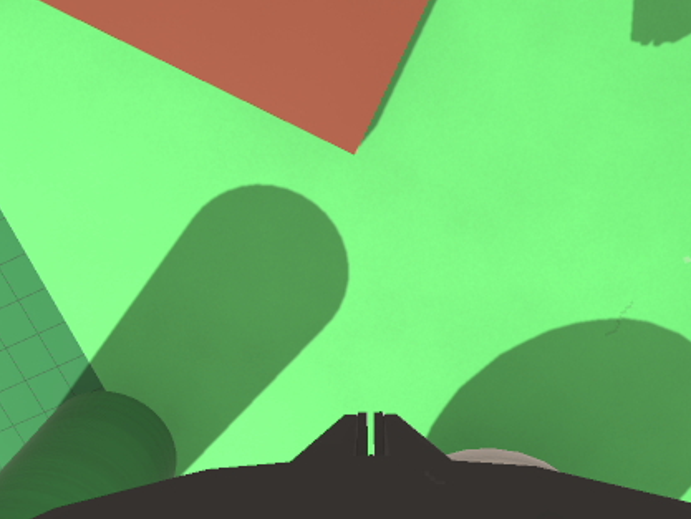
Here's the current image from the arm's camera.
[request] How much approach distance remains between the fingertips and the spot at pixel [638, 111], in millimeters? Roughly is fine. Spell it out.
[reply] Seventy-seven millimetres
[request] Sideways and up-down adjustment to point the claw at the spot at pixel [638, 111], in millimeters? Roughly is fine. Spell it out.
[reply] Right fifty-eight millimetres, up forty millimetres
